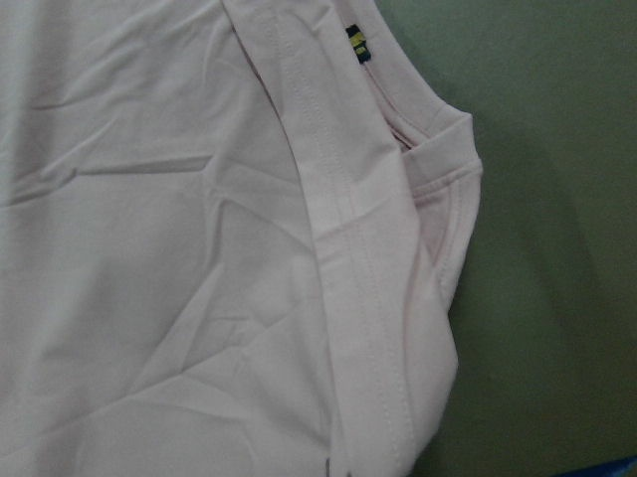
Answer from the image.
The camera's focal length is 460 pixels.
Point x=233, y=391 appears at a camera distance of two hundred twenty-three millimetres.
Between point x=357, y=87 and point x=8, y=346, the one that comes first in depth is point x=357, y=87.
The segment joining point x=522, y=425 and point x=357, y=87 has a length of one hundred seventy-four millimetres.
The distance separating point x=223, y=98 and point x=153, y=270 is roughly ninety-one millimetres.
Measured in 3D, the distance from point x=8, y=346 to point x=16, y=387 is twenty-two millimetres.
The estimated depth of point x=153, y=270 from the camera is two hundred thirty millimetres.
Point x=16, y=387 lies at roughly two hundred forty-two millimetres from the camera.
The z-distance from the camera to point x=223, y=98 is two hundred twenty millimetres.
